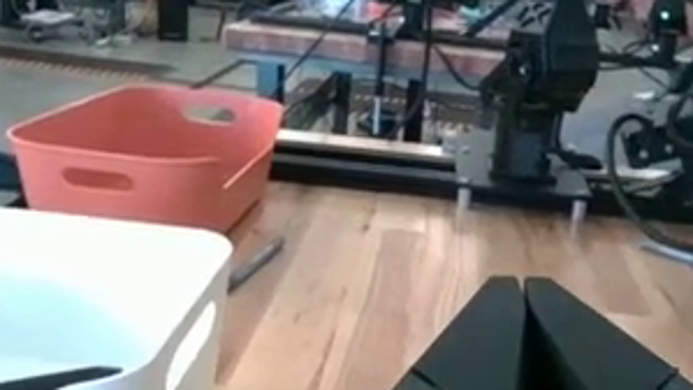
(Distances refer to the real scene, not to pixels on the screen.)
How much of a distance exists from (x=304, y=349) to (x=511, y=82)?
342mm

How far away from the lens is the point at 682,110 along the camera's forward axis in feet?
1.789

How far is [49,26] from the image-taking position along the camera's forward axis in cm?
520.6

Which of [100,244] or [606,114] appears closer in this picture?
[100,244]

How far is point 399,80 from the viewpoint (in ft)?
5.703

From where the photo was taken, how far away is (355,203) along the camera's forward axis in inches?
26.91

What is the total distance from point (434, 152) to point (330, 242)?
25.1cm

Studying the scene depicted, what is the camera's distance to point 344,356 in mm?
439

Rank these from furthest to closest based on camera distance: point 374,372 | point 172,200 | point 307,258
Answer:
1. point 307,258
2. point 172,200
3. point 374,372

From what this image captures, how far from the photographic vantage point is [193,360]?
0.338 m

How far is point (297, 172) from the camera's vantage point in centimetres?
72.8

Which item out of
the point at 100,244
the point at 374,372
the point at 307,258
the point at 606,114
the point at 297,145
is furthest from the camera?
the point at 297,145

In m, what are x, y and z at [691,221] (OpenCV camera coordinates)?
(0.329, 0.026, 0.675)

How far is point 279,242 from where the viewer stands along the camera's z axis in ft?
1.916

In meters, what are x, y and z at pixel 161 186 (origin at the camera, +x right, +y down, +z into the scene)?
(-0.118, -0.006, 0.515)

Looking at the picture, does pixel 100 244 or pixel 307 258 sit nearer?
pixel 100 244

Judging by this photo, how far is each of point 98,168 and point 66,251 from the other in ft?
0.437

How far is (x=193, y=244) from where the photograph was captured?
1.242 ft

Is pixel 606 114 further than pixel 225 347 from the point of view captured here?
Yes

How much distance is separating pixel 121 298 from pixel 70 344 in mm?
38

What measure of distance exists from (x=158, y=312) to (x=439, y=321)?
179 millimetres

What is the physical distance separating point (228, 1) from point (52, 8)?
3.769 feet

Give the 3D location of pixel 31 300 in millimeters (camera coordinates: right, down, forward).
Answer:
(-153, 52, 400)
